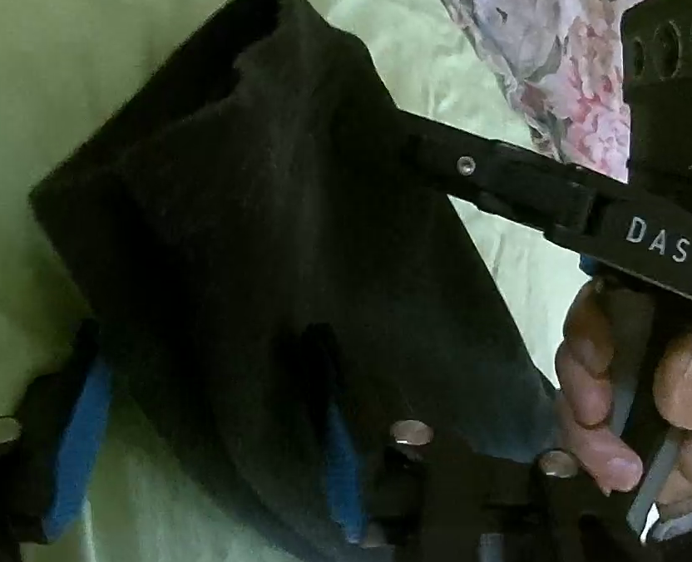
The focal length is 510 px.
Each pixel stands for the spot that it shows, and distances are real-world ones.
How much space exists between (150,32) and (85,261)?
8.2 cm

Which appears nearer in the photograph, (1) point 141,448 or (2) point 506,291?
(1) point 141,448

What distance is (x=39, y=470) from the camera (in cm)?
6.6

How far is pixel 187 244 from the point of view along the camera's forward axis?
9.6 centimetres

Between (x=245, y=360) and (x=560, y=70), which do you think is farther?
(x=560, y=70)

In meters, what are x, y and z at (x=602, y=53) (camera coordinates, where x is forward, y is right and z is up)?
(0.443, 0.278, 0.210)

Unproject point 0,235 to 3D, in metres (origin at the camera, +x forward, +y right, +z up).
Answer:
(0.089, -0.071, 0.008)

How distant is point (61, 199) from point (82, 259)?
1.3cm

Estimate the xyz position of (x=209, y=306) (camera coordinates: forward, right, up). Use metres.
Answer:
(0.101, -0.027, -0.005)

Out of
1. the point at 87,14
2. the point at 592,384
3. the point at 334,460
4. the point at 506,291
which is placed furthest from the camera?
the point at 506,291

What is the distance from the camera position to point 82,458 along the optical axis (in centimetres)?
8.0

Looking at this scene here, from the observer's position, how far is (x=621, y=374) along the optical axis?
170 mm

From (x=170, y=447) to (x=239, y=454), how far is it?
0.016 meters

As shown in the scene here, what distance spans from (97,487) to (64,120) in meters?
0.087

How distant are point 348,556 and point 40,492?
10.3 cm

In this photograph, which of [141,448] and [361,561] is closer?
[141,448]

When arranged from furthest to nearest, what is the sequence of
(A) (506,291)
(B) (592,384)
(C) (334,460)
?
(A) (506,291)
(B) (592,384)
(C) (334,460)

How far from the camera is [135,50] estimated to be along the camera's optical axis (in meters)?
0.126

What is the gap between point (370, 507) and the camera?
7.6 cm

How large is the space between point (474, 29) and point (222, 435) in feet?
1.377

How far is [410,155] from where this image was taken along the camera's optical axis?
0.147 m

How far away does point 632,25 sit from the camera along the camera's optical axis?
7.54 inches

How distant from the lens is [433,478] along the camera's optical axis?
7.7 centimetres
